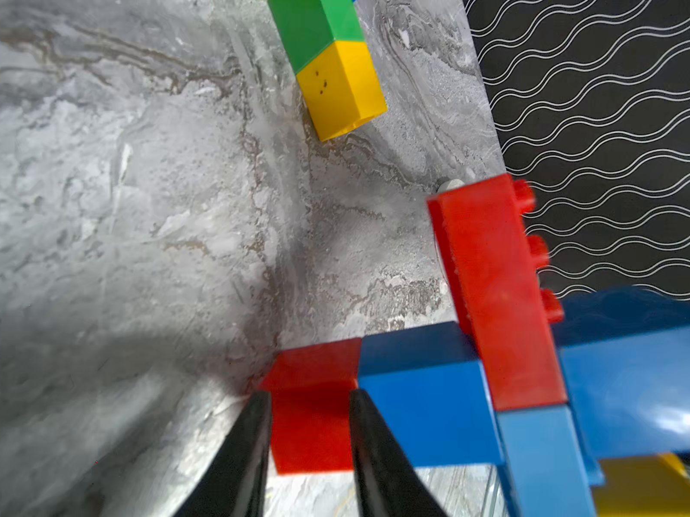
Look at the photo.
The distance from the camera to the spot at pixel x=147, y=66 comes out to one hundred millimetres.
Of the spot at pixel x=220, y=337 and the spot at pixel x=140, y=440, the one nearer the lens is the spot at pixel x=140, y=440.
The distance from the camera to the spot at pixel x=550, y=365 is eighty-nine millimetres.
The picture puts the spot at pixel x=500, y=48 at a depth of five hundred thirty-one millimetres.
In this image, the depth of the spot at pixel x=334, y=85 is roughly one hundred fifty-two millimetres.
